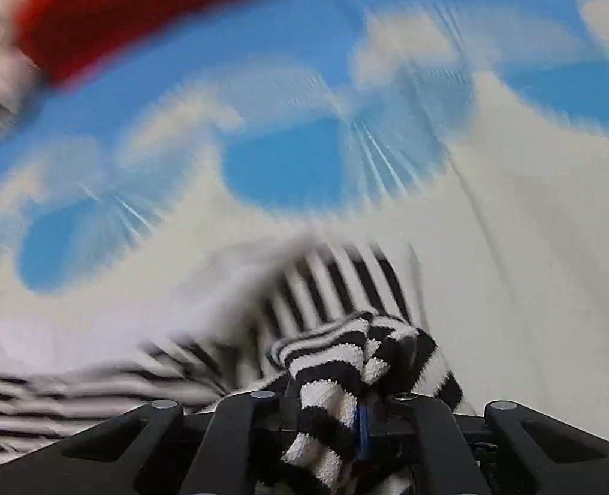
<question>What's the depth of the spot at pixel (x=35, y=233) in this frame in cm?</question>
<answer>50.0 centimeters.</answer>
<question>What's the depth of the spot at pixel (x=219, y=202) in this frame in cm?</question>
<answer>40.8 centimeters.</answer>
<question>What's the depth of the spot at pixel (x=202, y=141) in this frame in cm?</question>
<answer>48.4 centimeters.</answer>
